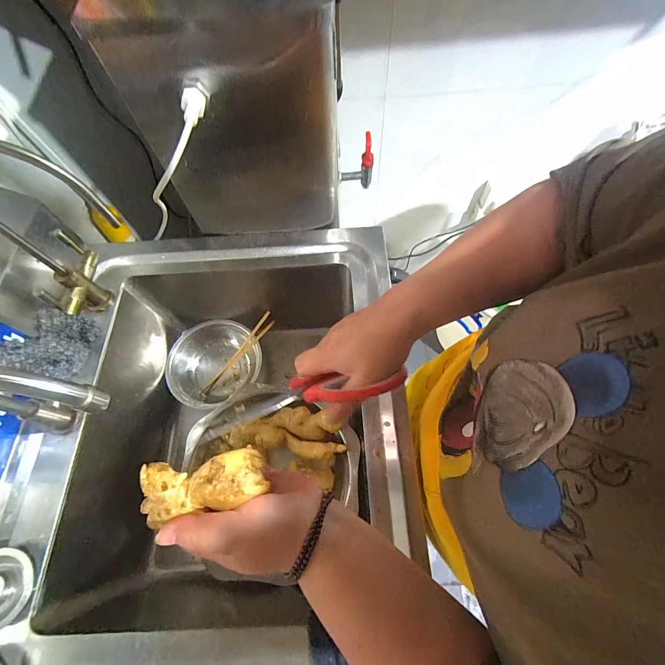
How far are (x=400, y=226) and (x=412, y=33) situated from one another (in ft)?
1.796

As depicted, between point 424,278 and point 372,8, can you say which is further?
point 372,8

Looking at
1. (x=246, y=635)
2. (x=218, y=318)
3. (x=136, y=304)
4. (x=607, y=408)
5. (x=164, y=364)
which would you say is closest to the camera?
(x=607, y=408)

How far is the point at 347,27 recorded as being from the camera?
73.1cm

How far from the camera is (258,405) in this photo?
0.659 meters

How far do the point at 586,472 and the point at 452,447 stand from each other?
5.37 inches

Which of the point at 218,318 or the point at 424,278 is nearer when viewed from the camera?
the point at 424,278

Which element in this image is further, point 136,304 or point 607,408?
point 136,304

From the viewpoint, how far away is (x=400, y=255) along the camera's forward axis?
130.4cm

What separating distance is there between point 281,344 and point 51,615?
54.7 centimetres

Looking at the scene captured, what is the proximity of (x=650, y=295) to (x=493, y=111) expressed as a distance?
3.075 ft

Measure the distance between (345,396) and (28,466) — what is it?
510mm

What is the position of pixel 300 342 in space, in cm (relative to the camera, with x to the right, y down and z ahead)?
(-7.9, 2.4, 78.9)

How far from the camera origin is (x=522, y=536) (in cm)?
18.3

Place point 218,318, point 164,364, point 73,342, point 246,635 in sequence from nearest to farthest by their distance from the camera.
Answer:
1. point 246,635
2. point 73,342
3. point 164,364
4. point 218,318

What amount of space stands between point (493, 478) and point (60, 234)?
630 millimetres

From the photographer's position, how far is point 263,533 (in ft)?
0.723

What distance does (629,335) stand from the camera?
0.183 m

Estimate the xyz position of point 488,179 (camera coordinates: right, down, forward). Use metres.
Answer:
(0.491, -0.483, 1.019)

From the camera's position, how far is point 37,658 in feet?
1.188

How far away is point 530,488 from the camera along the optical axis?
0.608ft

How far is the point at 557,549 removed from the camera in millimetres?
164

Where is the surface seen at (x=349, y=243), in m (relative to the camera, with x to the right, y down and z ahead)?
(0.033, -0.168, 0.607)
